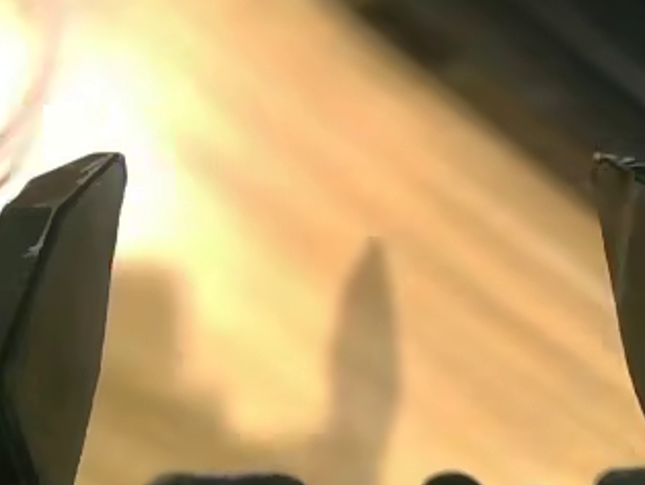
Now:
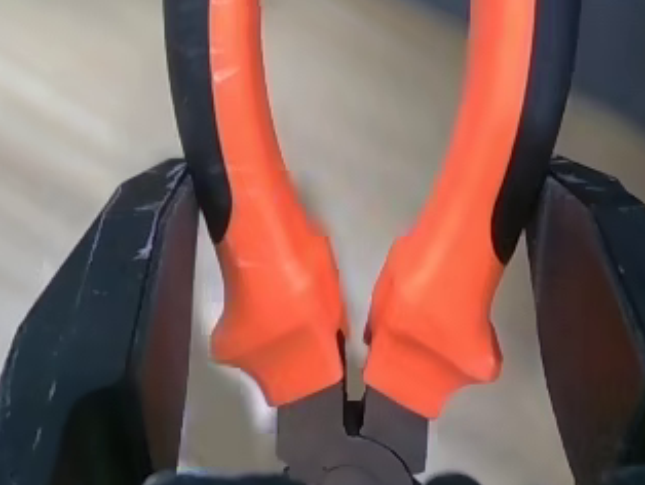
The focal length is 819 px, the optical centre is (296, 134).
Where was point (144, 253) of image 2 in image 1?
on the gripper
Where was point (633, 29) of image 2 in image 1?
out of view
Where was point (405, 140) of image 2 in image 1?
out of view
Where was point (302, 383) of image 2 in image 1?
out of view
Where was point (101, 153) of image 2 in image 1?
out of view
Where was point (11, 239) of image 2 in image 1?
out of view
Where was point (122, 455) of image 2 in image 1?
on the gripper
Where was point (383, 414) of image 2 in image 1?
out of view
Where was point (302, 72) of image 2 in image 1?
out of view
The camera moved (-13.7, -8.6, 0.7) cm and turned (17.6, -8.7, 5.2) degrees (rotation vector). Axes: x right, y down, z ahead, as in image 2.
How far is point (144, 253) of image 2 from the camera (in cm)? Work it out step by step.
In image 1: it moves with the camera, so can't triangulate
Estimated depth ≈ 9.4 cm
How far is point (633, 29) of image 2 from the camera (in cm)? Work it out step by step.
In image 1: out of view, so can't triangulate
Estimated depth ≈ 23.3 cm
